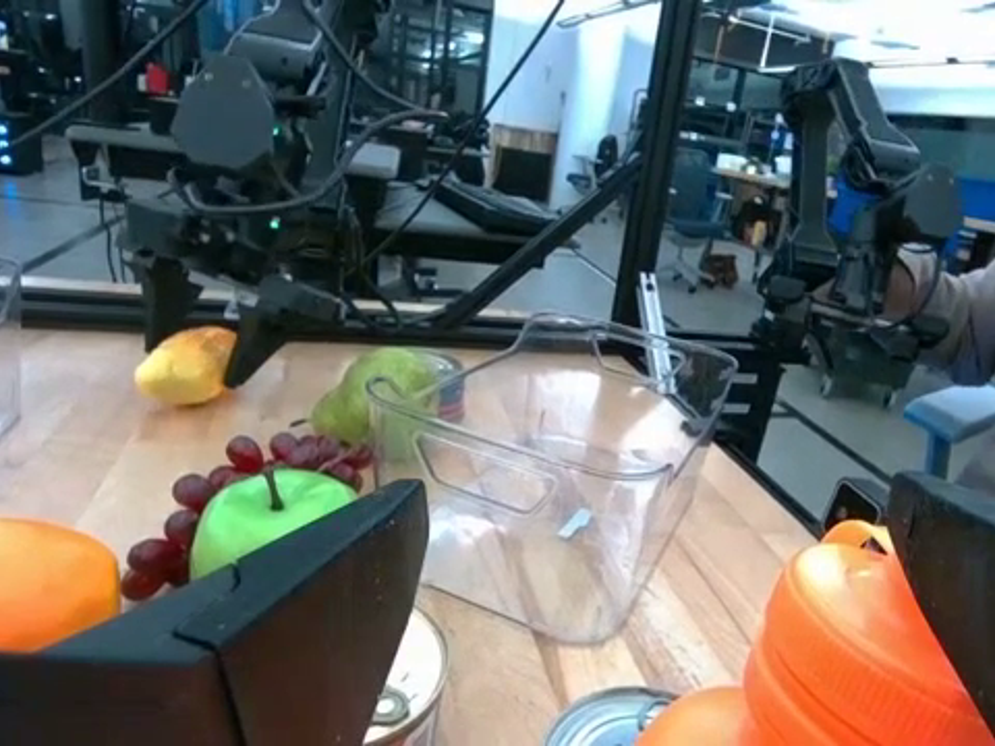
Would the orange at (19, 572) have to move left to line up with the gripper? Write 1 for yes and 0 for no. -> 0
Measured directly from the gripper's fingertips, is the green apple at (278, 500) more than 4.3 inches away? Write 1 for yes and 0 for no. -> 1
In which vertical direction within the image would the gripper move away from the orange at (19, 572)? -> Up.
